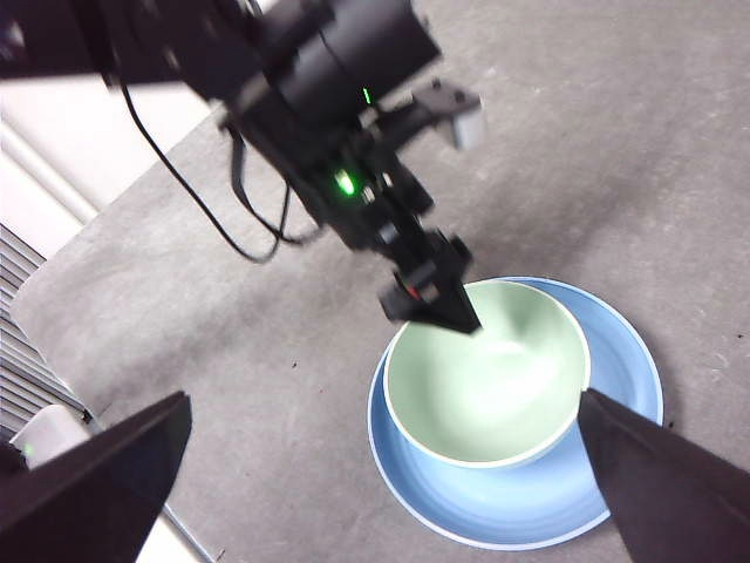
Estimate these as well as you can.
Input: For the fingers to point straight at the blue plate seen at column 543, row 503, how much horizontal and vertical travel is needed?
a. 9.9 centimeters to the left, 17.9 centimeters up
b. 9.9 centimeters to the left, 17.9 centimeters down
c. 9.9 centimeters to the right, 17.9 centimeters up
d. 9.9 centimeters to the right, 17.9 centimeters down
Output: d
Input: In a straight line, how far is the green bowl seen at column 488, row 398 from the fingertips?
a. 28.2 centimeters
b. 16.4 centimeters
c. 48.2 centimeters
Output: a
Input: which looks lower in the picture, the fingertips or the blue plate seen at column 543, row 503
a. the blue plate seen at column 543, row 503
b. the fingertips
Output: a
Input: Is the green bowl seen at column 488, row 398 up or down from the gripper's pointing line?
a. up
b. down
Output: b
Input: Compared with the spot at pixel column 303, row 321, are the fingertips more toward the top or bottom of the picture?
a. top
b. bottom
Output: b
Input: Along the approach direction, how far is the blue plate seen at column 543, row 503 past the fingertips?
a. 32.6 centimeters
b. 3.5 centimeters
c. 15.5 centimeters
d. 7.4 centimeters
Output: c
